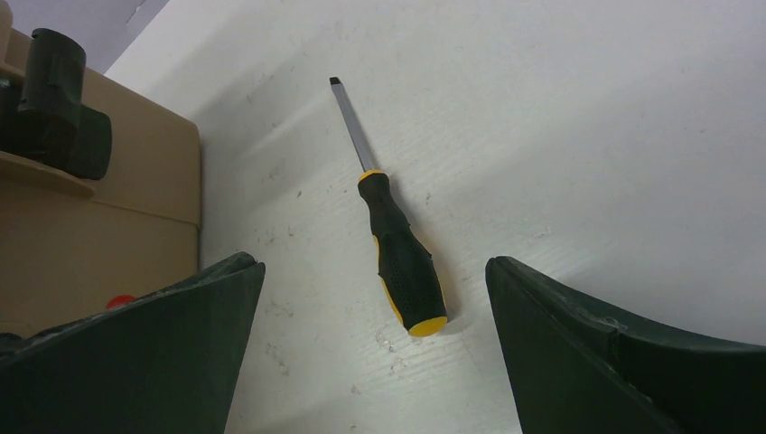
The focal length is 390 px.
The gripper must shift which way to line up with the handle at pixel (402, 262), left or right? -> Right
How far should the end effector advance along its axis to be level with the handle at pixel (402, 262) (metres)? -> 0.029 metres
